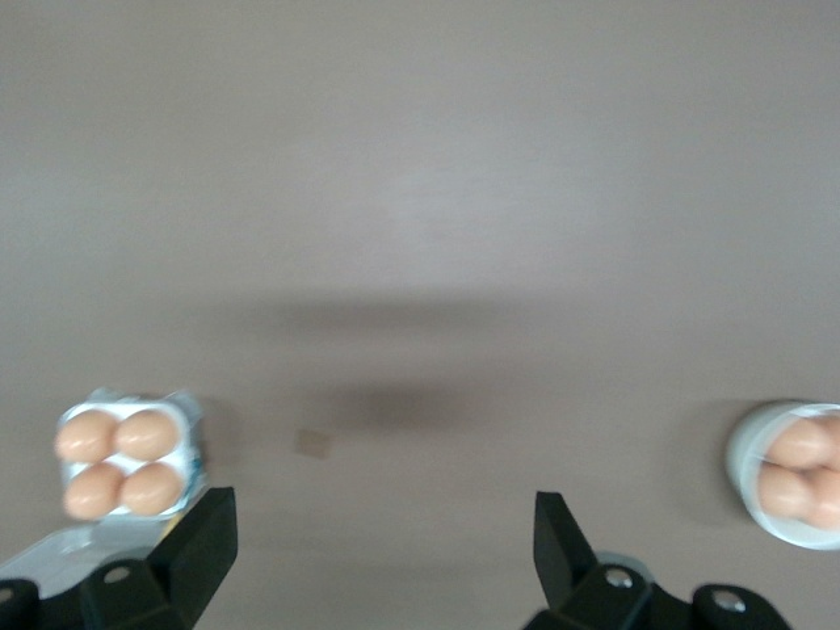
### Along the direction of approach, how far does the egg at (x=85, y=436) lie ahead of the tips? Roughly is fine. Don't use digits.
Nine inches.

